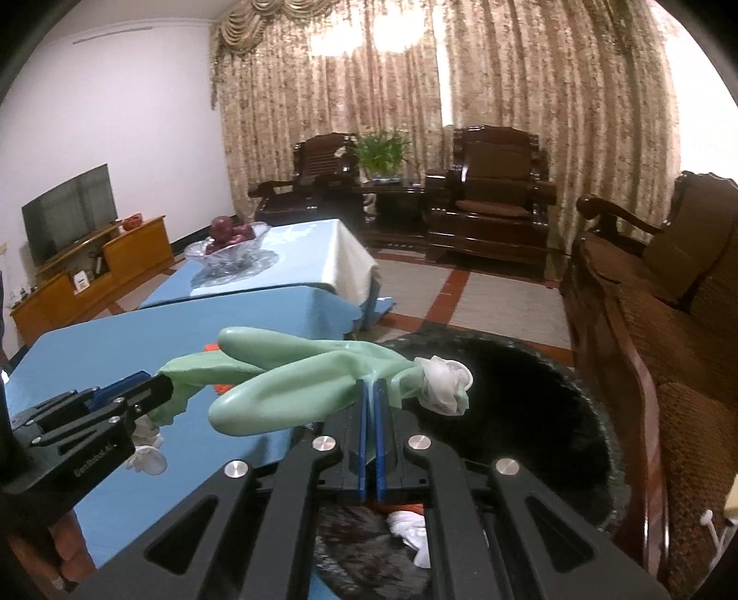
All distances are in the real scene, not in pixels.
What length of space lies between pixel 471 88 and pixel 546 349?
215.2 centimetres

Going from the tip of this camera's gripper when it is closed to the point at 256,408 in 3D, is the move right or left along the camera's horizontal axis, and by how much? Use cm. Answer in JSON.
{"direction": "left", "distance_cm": 4.8}

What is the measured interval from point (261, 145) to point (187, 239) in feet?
5.093

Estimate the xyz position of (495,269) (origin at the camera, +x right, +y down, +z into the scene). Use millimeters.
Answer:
(837, -299, 1737)

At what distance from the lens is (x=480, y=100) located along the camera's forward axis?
1.730 metres

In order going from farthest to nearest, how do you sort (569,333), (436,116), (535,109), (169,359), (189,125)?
(189,125), (436,116), (535,109), (569,333), (169,359)

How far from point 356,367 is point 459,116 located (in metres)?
2.576

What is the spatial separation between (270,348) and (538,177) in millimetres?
2332

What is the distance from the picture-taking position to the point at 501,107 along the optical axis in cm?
168.5

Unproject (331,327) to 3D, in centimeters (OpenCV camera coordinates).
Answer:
(-7.4, 2.4, 54.5)

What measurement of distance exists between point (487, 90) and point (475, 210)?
122.7 centimetres

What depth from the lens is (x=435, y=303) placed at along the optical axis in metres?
1.448

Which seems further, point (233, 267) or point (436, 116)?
point (436, 116)

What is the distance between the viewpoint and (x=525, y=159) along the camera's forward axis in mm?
1700

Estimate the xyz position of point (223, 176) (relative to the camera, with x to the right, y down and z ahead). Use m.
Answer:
(-2.115, -1.995, 3.343)

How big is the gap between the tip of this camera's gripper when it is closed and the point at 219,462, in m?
0.238

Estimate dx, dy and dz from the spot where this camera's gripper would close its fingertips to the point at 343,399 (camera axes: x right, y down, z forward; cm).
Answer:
(-1.3, 0.1, -0.6)

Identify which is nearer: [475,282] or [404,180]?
[475,282]

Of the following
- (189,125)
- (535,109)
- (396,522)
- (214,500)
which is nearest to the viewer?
(214,500)

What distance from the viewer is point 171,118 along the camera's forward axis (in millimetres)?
2259

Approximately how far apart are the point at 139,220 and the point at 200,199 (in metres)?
1.095

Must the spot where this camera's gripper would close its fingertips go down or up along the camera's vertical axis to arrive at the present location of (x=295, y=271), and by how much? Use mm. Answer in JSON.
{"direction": "up", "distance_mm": 139}

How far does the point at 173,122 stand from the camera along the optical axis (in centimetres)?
230.7

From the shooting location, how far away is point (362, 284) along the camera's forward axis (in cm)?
107.6

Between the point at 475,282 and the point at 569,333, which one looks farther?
the point at 475,282

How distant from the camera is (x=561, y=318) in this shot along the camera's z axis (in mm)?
1236

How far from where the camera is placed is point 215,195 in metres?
3.336
